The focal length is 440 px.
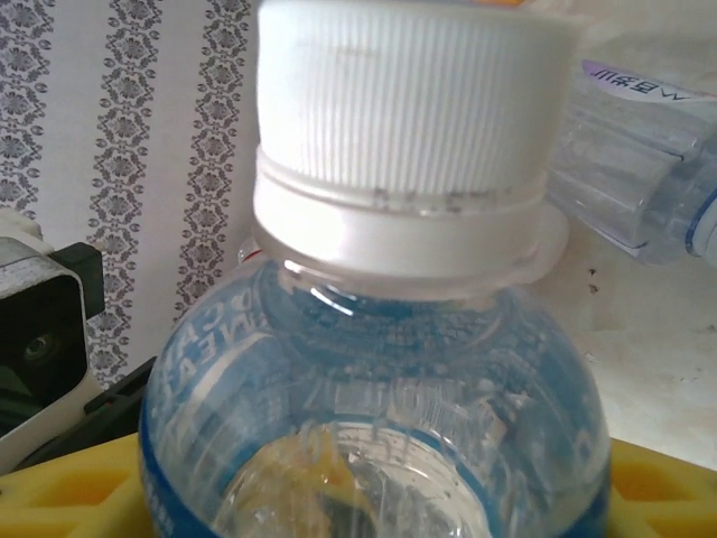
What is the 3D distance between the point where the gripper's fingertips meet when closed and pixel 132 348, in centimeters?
69.8

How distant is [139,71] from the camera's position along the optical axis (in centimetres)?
66.7

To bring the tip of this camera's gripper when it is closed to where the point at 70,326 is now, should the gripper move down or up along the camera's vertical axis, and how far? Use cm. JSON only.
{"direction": "up", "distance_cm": 2.1}

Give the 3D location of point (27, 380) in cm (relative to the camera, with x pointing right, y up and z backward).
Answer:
(-8.8, -2.8, -11.6)

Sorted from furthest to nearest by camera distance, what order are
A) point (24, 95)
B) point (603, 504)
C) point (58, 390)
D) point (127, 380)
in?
point (24, 95) > point (127, 380) > point (58, 390) > point (603, 504)

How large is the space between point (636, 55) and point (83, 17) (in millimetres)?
732

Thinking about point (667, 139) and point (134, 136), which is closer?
point (667, 139)

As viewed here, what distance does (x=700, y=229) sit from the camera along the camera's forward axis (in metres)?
0.128

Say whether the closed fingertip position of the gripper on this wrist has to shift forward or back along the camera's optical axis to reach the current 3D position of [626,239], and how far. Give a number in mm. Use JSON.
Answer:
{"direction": "forward", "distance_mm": 52}

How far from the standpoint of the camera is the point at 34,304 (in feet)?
0.354

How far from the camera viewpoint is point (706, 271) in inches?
6.41

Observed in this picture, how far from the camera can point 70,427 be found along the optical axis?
0.439 ft

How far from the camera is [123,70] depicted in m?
0.658

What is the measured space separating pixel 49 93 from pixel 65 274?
2.206 ft

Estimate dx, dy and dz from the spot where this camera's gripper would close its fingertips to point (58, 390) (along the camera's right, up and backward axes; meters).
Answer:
(-0.088, 0.001, -0.033)

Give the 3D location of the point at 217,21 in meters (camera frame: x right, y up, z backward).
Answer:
(-0.231, 0.413, -0.715)

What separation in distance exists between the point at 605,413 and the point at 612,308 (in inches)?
1.80

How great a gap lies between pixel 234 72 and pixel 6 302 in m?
0.731

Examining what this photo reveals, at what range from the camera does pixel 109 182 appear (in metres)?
0.659

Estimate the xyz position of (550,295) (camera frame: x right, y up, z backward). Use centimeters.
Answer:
(9.7, -1.1, -22.1)

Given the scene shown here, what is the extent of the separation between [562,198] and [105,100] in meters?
0.699

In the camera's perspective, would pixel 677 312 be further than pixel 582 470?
Yes

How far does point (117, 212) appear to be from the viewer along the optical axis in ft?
2.185

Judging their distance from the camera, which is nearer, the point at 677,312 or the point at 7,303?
the point at 7,303

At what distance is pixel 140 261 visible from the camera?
686 millimetres

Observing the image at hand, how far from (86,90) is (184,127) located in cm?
13.9

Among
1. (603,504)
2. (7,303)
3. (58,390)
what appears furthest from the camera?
(58,390)
